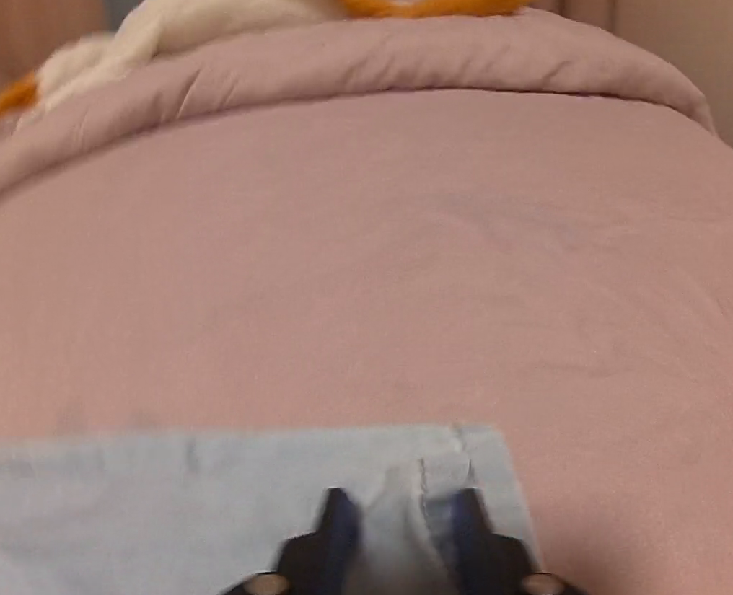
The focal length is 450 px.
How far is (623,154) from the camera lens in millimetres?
279

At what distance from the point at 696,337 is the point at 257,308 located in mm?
186

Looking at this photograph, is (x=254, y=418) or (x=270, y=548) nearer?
(x=270, y=548)

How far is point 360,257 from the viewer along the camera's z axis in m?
0.206

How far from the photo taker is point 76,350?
18.7cm

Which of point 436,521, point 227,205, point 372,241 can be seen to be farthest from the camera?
point 227,205

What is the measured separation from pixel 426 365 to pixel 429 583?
76 millimetres

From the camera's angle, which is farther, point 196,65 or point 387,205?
point 196,65

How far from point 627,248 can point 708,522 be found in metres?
0.138

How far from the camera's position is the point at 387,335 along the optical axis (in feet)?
0.547

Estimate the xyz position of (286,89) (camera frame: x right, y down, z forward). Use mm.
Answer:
(-82, -212, 408)

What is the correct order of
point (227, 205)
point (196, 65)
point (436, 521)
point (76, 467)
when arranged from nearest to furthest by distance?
point (436, 521), point (76, 467), point (227, 205), point (196, 65)

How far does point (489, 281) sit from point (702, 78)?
105.9 cm

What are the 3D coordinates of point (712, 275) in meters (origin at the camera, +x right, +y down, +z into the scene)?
(0.170, -0.021, 0.173)

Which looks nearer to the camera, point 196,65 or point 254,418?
point 254,418

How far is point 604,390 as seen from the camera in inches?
5.29

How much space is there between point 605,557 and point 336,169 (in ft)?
0.846

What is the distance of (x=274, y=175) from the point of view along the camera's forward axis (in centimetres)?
28.6

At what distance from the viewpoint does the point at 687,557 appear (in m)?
0.086

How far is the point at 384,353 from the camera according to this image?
0.527 ft

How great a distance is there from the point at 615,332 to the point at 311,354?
0.118 meters

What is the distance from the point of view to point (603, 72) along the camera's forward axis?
39.1cm

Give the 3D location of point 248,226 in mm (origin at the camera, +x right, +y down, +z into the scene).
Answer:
(-65, -41, 241)
